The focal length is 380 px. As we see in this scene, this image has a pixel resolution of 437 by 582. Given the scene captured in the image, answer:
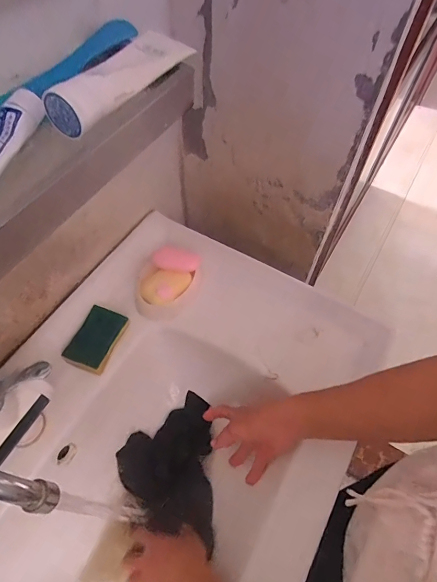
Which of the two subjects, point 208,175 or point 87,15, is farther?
point 208,175

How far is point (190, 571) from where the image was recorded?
412mm

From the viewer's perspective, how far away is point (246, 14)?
44.6cm

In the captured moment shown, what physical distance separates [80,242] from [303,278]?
1.399 feet

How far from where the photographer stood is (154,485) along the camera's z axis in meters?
0.58

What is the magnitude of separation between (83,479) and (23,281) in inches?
12.03

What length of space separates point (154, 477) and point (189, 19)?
2.122 ft

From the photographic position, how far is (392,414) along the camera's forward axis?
0.41 m

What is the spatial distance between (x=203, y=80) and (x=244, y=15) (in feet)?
0.37

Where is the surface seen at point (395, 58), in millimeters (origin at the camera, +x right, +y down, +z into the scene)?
(191, -251, 409)

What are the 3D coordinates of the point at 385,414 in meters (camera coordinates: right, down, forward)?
(0.180, 0.132, 0.409)

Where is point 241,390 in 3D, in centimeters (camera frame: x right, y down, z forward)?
(4.0, 17.3, 66.2)

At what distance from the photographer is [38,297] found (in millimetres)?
548

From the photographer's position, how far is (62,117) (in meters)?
0.33

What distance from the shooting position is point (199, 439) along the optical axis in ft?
2.09

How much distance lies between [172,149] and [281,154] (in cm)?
29.6

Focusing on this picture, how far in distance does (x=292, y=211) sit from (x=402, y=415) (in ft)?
1.23

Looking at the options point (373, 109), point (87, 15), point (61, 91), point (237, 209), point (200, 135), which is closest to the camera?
point (61, 91)

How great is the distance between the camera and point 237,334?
0.68 metres

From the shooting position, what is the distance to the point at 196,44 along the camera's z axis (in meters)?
0.51

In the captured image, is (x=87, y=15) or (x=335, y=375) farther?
(x=335, y=375)

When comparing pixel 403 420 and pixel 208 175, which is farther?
pixel 208 175

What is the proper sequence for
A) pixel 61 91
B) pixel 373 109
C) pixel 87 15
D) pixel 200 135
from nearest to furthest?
1. pixel 61 91
2. pixel 87 15
3. pixel 373 109
4. pixel 200 135
